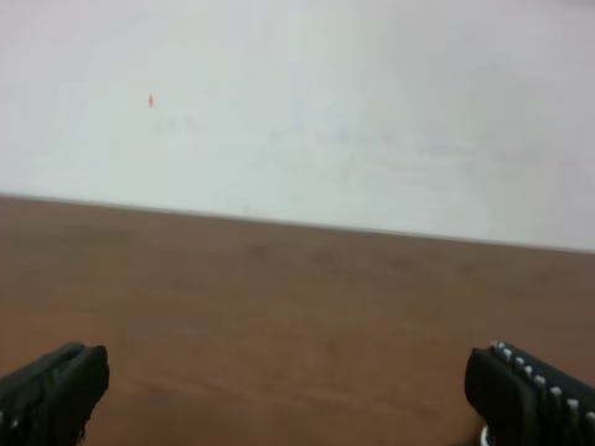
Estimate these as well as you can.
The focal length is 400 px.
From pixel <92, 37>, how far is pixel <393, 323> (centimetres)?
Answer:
52.9
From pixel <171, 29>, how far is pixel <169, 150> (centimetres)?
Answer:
16.5
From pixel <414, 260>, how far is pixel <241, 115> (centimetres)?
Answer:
32.0
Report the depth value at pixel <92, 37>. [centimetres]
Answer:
53.1
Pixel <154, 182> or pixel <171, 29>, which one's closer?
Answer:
pixel <171, 29>
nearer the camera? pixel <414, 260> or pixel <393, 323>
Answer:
pixel <393, 323>
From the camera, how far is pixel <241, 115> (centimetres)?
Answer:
57.0
